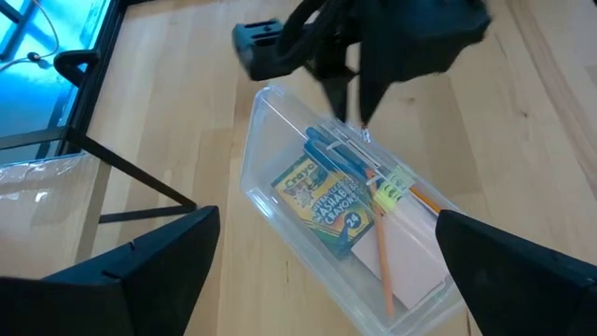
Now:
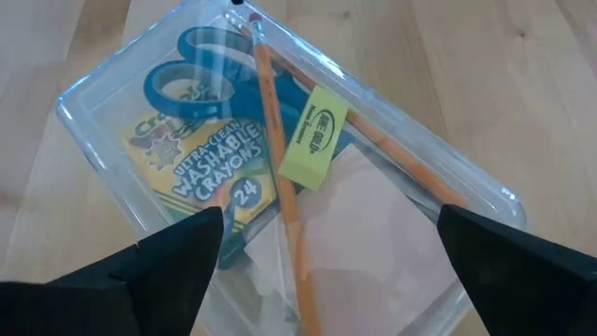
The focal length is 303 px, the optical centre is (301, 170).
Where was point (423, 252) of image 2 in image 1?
hidden
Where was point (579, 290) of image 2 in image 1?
on the gripper
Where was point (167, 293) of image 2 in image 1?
on the gripper
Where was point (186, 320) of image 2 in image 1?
on the gripper
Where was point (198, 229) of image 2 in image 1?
on the gripper
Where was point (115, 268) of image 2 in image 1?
on the gripper
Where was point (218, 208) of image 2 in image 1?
on the gripper
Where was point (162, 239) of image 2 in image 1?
on the gripper
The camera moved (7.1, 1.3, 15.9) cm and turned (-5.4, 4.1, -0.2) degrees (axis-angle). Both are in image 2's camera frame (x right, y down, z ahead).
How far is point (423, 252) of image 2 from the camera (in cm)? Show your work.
Same point in image 1: hidden, so can't triangulate
Depth: about 14.6 cm
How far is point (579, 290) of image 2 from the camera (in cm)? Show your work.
Same point in image 1: it moves with the camera, so can't triangulate
Depth: about 5.7 cm
